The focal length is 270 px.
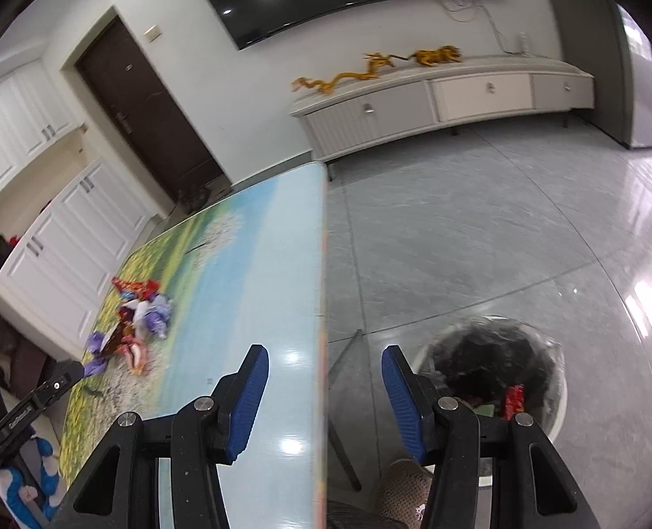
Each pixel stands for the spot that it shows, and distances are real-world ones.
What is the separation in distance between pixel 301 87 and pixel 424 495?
1.657m

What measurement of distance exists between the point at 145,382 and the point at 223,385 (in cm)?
28.2

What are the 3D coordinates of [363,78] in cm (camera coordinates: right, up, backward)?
(17.8, 90.4, -108.2)

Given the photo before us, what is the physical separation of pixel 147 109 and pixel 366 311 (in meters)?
2.378

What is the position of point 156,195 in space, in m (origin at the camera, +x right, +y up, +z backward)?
(-1.577, 0.677, -2.123)

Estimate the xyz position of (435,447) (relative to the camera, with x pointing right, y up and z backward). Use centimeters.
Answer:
(3.1, -5.0, -5.9)

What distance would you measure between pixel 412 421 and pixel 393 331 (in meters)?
0.652

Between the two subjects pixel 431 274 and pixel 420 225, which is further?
pixel 420 225

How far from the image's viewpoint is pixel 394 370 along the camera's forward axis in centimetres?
9.9

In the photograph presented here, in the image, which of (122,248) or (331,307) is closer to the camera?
(331,307)

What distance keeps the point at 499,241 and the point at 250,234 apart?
0.746 m

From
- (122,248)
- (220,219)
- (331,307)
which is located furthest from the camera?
(122,248)

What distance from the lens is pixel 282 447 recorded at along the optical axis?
0.164 m

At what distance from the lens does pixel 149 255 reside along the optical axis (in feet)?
1.700

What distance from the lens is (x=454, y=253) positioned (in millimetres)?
776

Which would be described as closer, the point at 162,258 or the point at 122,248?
the point at 162,258

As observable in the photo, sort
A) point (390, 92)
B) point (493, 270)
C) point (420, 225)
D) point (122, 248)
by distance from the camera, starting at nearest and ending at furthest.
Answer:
point (493, 270) < point (420, 225) < point (390, 92) < point (122, 248)

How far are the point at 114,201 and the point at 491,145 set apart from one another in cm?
272.3

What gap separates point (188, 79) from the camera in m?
1.106

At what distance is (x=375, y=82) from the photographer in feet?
3.303

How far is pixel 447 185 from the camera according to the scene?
99.0 centimetres

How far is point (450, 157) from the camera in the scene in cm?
111.1

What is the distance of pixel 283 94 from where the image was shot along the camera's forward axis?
124.1cm
